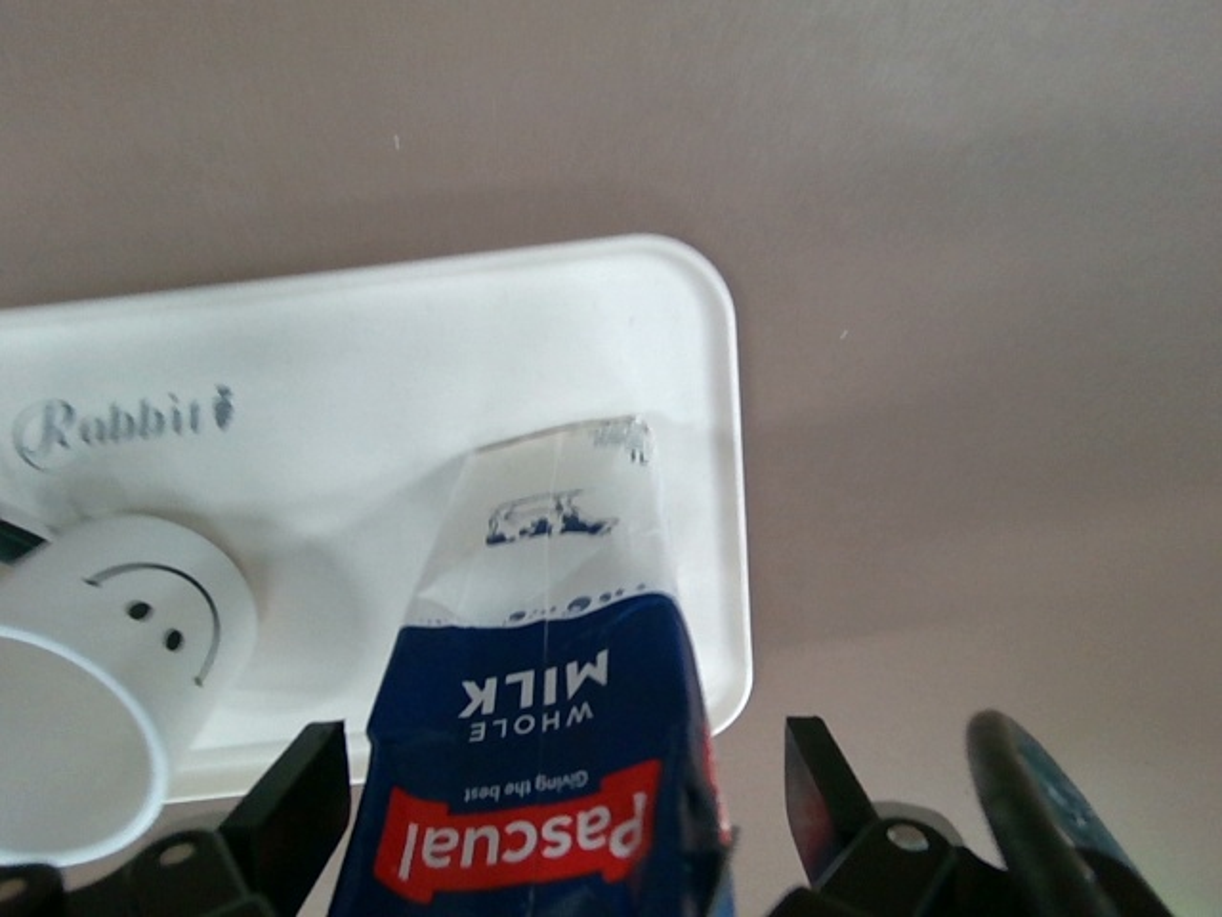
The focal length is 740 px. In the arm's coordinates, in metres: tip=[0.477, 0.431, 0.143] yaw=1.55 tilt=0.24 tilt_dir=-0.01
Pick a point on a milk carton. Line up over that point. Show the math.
Milk carton: pixel (545, 746)
Spot straight below the gripper: (583, 489)
Error right in the picture: about -0.002 m
Error up in the picture: about 0.017 m (measured in the arm's xy plane; from this camera angle, the point appears below the landing spot)
Picture right, in the arm's axes = (cos(yaw), sin(yaw)) = (cos(1.55), sin(1.55)) = (0.021, 1.000)
Picture up, in the arm's axes = (-sin(yaw), cos(yaw)) = (-1.000, 0.021)
Move = error right * picture right + error up * picture up = -0.002 * (0.021, 1.000) + 0.017 * (-1.000, 0.021) = (-0.017, -0.002) m
New position = tip + move = (0.477, 0.431) + (-0.017, -0.002) = (0.460, 0.429) m
Length of the move = sqrt((-0.017)^2 + (-0.002)^2) = 0.017 m
Lined up before moving (within 0.02 m)? 0.017 < 0.02, so yes
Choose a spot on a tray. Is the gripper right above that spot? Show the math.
Tray: pixel (382, 365)
Spot straight below the gripper: (583, 489)
Error right in the picture: about -0.071 m
Error up in the picture: about 0.054 m
Picture right, in the arm's axes = (cos(yaw), sin(yaw)) = (cos(1.55), sin(1.55)) = (0.021, 1.000)
Picture up, in the arm's axes = (-sin(yaw), cos(yaw)) = (-1.000, 0.021)
Move = error right * picture right + error up * picture up = -0.071 * (0.021, 1.000) + 0.054 * (-1.000, 0.021) = (-0.055, -0.070) m
New position = tip + move = (0.477, 0.431) + (-0.055, -0.070) = (0.422, 0.361) m
Length of the move = sqrt((-0.055)^2 + (-0.070)^2) = 0.089 m
Lined up (within 0.02 m)? 0.089 >= 0.02, so no
